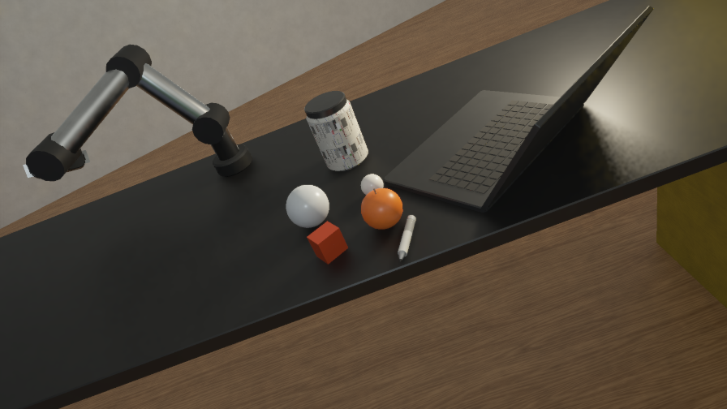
Q1. Now find how far the ball @ (371, 183) is from the block @ (327, 242). Give it in millimeters.
A1. About 148 mm

Q2. How far does the camera sit from the jar @ (336, 131)? Give it in millimeters.
A2. About 938 mm

Q3. Is the laptop @ (496, 137) less than 2000 mm from the camera? True or false?
A3. True

Q4. Determine the additional camera distance of point (332, 96) over the block @ (327, 242). Give it in millimeters.
A4. About 177 mm

